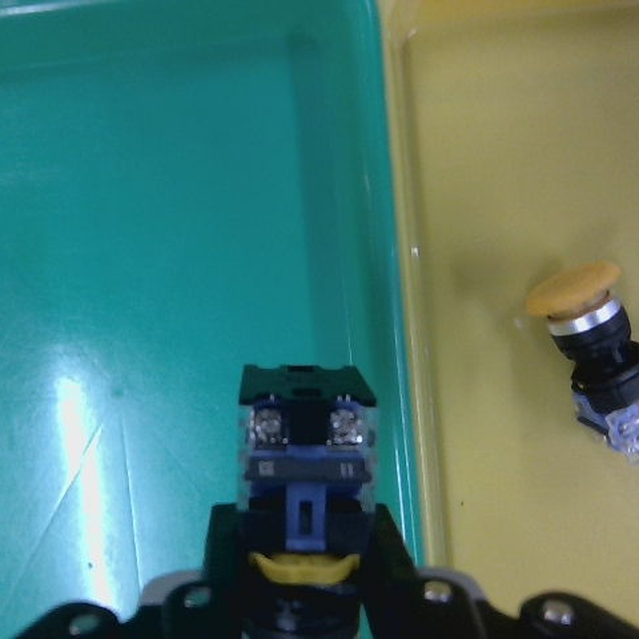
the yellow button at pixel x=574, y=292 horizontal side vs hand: right
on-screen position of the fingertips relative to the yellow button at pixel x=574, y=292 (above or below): below
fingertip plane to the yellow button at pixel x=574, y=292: 9.1 cm
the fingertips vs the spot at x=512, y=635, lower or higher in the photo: higher
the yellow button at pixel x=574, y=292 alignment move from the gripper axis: 11.5 cm right; 5.9 cm up
